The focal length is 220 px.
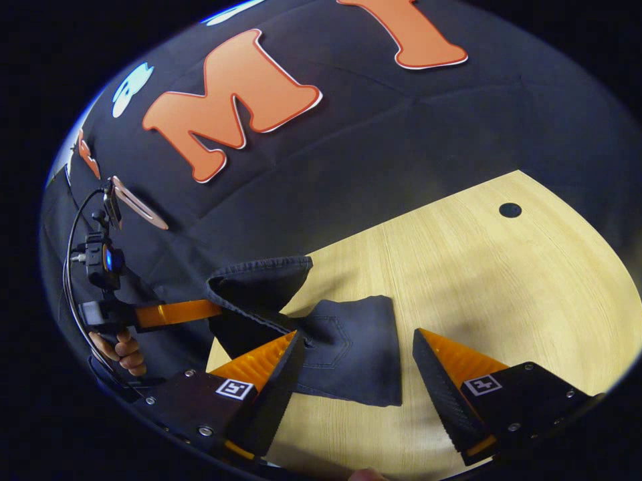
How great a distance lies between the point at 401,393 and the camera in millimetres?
221

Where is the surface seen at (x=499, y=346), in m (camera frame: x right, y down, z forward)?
(0.237, 0.167, 0.181)

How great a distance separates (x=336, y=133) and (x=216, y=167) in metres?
0.270

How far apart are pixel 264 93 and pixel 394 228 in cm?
44.8

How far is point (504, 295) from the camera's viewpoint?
0.227 meters

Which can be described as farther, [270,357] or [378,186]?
[378,186]

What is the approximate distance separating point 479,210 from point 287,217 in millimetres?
454

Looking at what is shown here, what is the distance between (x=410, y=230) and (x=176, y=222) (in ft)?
2.261

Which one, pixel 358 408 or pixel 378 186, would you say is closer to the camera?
pixel 358 408

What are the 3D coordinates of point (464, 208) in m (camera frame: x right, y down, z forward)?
(0.322, -0.087, 0.404)

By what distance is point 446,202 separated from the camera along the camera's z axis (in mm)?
449

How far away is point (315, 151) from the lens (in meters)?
0.386

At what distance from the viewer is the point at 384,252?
0.472 m

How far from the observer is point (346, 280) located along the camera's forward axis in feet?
1.583

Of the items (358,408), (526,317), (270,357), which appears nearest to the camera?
(270,357)

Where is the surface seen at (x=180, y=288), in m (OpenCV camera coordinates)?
(-0.671, 0.241, 0.826)

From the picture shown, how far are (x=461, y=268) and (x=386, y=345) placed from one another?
0.652ft

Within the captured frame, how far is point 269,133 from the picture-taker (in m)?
0.353

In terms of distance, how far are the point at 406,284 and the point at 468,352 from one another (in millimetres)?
300

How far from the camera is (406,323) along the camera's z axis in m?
0.313

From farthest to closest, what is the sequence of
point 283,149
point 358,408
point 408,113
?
point 283,149
point 408,113
point 358,408

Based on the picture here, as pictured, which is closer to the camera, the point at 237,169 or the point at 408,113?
the point at 408,113

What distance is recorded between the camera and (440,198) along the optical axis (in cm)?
46.0
